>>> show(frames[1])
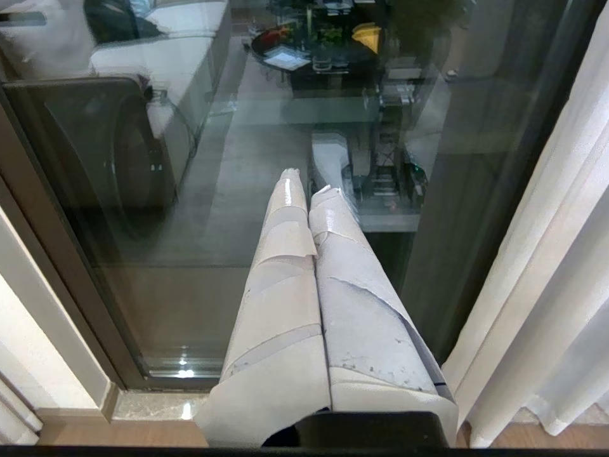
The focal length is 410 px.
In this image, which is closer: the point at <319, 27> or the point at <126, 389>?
the point at <319, 27>
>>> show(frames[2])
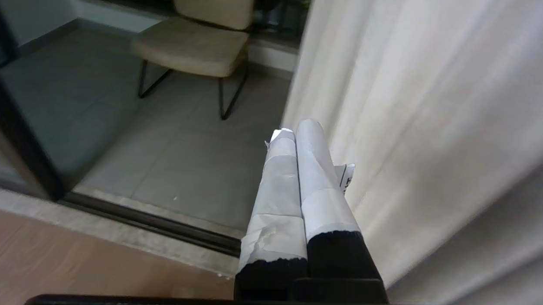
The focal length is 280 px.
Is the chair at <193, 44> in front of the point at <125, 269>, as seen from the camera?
no
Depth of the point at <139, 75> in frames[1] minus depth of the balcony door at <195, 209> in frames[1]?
roughly -18.9 centimetres
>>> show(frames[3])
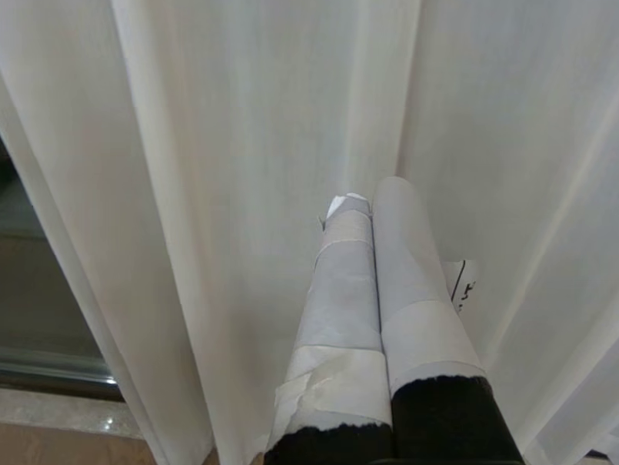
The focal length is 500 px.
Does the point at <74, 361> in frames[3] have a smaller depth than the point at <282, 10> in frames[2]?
yes
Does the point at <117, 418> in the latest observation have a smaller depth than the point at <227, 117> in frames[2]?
yes
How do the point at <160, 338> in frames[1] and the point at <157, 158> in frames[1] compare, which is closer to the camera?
the point at <157, 158> in frames[1]
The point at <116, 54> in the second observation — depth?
roughly 216.2 centimetres
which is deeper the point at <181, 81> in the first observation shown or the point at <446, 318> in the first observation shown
the point at <446, 318> in the first observation shown
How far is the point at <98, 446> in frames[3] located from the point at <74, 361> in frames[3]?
roughly 22.2 centimetres
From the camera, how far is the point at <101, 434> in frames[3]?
roughly 119.7 centimetres
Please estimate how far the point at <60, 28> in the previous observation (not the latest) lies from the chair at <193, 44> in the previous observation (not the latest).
roughly 136.2 centimetres
